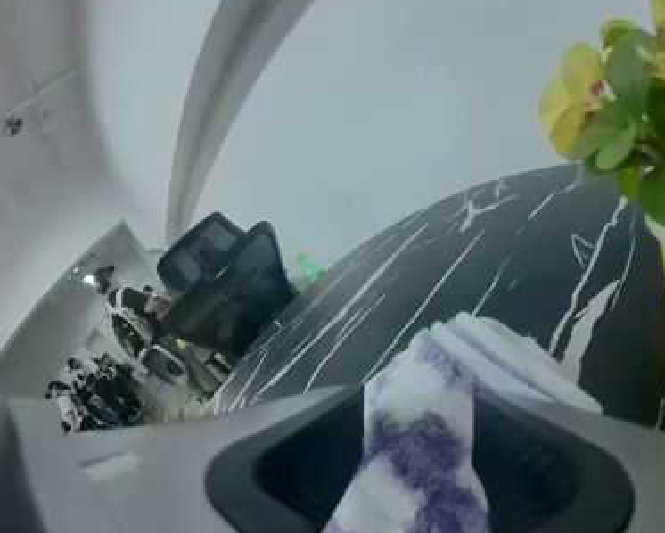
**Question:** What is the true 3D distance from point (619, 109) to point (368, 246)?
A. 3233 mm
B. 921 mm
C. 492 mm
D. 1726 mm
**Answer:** C.

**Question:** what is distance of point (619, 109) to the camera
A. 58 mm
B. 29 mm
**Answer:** A.

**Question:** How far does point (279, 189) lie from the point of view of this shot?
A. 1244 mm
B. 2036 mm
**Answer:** A.

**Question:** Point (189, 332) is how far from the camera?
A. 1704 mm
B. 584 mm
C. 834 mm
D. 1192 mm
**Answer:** C.

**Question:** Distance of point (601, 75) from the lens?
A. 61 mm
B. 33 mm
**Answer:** A.

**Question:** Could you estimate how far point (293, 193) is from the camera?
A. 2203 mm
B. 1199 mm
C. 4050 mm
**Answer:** B.

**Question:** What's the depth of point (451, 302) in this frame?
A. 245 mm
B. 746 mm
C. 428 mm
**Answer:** A.

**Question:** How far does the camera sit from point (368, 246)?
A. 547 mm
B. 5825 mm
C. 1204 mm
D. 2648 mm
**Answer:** A.

